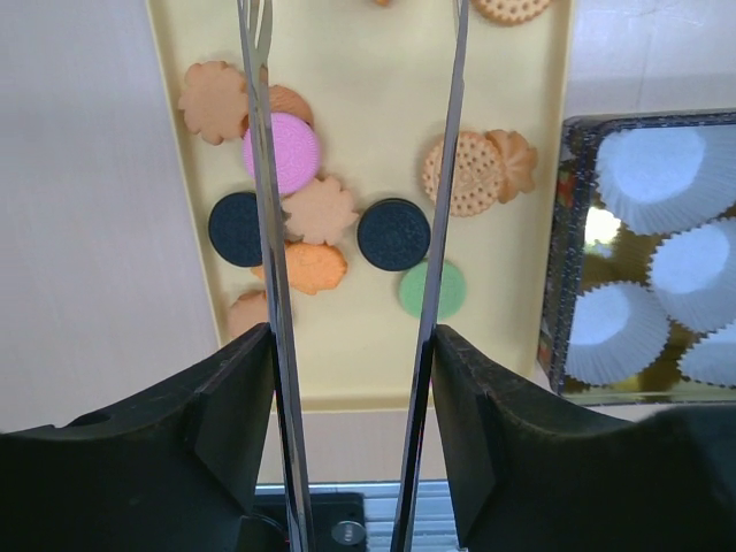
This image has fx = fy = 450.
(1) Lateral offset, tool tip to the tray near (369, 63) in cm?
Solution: right: 0.6
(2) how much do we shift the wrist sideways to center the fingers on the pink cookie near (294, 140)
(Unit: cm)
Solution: left: 3.6
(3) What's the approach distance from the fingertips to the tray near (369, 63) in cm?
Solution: 17.0
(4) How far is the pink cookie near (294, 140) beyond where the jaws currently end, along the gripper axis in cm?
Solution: 13.8
